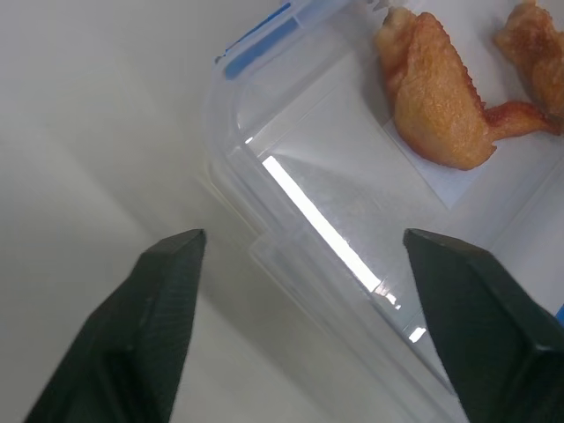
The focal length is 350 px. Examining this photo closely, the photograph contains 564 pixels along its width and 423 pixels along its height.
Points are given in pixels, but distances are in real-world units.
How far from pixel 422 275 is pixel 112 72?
0.12 metres

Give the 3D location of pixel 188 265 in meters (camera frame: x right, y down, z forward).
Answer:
(-0.023, 0.013, 0.086)

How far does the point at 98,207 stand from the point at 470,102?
14.9cm

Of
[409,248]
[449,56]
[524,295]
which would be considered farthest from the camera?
[449,56]

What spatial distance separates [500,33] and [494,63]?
1.4cm

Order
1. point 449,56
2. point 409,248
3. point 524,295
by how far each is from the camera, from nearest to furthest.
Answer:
point 524,295 → point 409,248 → point 449,56

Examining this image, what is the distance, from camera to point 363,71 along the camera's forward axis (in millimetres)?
147

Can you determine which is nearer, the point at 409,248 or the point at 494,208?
the point at 409,248

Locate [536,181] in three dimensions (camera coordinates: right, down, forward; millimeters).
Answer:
(126, -16, 170)

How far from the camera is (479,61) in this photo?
6.74 inches

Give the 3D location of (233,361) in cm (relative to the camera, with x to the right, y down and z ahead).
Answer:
(-1.7, 5.1, 11.9)

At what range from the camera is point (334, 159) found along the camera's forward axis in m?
0.14

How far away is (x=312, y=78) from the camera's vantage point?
0.14 m

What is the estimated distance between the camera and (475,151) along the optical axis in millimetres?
149

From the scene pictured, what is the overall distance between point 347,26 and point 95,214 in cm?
12.3

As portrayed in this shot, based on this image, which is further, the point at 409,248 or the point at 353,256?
the point at 353,256

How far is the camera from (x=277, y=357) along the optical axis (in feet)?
0.40

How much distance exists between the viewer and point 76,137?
0.11m

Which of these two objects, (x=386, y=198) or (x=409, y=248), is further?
(x=386, y=198)

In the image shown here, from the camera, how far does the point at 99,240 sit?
11.2cm

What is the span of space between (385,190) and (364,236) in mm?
22

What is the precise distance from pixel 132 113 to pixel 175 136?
16 millimetres

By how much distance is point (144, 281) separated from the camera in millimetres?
68
